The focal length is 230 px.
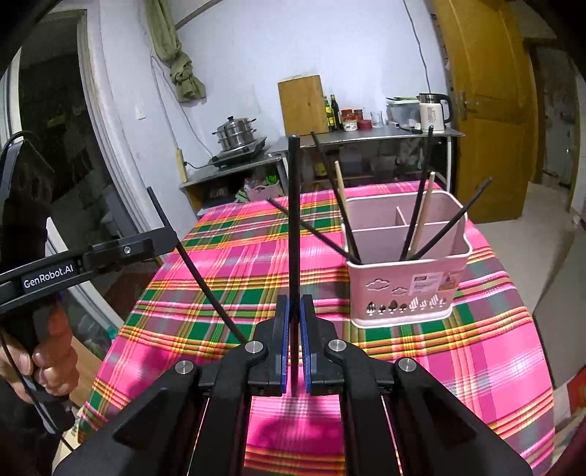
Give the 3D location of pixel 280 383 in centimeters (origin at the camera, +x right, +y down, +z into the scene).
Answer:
(-0.4, 4.6, 6.5)

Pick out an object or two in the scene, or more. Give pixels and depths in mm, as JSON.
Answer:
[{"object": "plaid tablecloth", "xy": [227, 264], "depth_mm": 473}, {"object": "pink utensil holder", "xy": [404, 273], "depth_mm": 215}]

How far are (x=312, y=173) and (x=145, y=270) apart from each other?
1.83 metres

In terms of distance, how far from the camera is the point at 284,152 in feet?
4.02

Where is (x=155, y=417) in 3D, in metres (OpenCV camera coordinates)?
(-0.039, 0.049, 0.041)

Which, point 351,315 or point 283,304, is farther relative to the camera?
point 351,315

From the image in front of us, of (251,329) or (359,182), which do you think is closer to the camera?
(251,329)

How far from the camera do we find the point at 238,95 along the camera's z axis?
1.41m

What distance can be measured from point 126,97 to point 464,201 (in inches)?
91.78

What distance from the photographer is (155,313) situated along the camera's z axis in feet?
1.29

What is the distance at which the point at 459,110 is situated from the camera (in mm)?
889

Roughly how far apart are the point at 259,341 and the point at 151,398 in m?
0.05

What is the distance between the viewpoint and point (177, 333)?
1.126 ft

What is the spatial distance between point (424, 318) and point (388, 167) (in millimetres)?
1430

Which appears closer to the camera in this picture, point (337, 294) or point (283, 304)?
point (283, 304)

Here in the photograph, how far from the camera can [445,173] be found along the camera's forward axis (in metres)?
1.17

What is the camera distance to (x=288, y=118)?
1.46 m

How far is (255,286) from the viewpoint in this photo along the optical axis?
399 mm
